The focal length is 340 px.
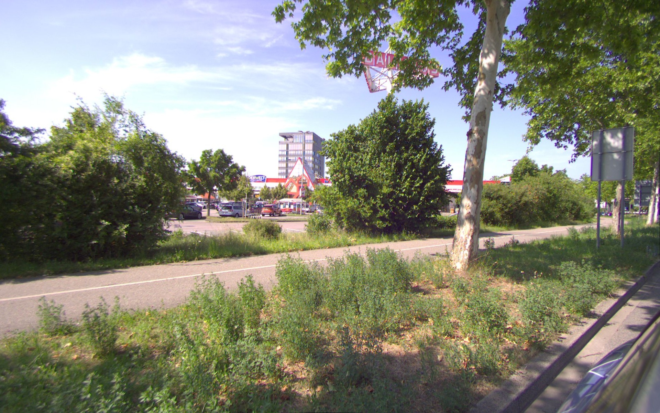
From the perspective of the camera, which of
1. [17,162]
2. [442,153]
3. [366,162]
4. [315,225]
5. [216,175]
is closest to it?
[17,162]

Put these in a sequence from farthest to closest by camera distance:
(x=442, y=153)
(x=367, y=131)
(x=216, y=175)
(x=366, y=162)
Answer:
1. (x=216, y=175)
2. (x=442, y=153)
3. (x=367, y=131)
4. (x=366, y=162)

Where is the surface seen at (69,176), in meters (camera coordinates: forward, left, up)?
(7.73, 5.80, 0.56)

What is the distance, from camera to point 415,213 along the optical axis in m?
15.6

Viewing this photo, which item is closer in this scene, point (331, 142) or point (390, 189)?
point (390, 189)

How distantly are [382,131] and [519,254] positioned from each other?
8.30 metres

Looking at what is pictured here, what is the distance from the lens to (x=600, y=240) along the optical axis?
13.2 metres

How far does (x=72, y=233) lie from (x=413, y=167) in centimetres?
1312

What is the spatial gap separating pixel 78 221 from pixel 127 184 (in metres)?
1.30

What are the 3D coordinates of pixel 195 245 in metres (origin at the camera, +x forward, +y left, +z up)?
(10.09, 3.86, -1.21)

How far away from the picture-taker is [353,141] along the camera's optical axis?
696 inches

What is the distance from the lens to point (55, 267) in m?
7.00

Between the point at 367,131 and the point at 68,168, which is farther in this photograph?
the point at 367,131

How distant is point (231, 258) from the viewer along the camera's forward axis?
903 cm

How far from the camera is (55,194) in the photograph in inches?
300

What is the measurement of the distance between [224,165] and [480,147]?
32345 millimetres

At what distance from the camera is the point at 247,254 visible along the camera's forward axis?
31.9ft

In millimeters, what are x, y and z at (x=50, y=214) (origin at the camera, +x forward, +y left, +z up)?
(7768, 6267, -262)

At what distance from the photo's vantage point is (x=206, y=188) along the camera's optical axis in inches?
1324

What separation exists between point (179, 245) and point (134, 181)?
7.92 ft

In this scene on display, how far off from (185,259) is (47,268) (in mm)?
2721

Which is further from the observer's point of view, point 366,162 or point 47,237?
point 366,162

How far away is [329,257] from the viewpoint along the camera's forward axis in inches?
369
